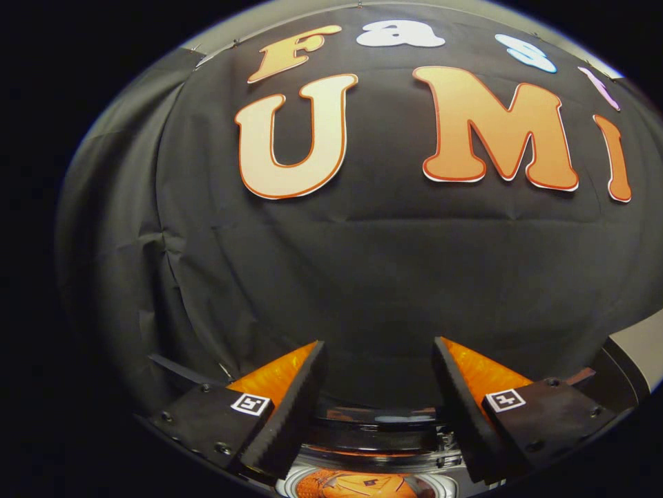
1. the depth at the point at (320, 115) (millimetres)? Digits only.
411
2. Could you estimate how far the point at (539, 166) is from the camera (millimetres)? Digits only.
284
3. More than 400 mm between the camera and the point at (227, 259)? Yes or no?
Yes
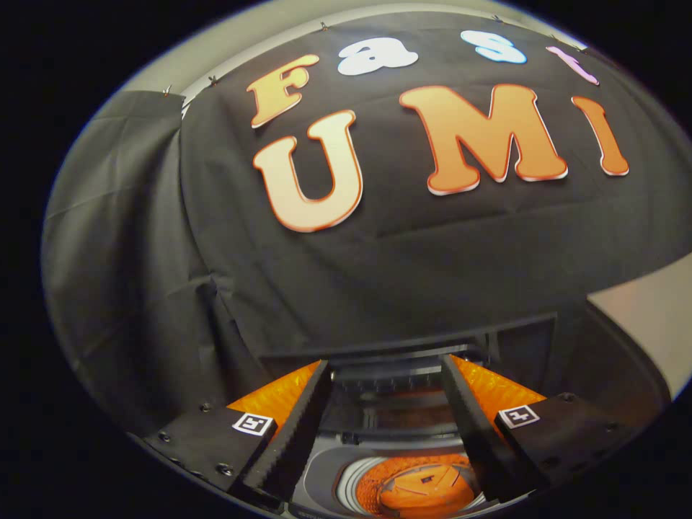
4. the depth at the point at (228, 182) (millimetres)? Digits only.
675
5. Could you estimate how far the point at (192, 241) is from the camera (millimetres)? Digits only.
653
6. More than 300 mm between the camera and the point at (251, 331)? Yes or no?
Yes
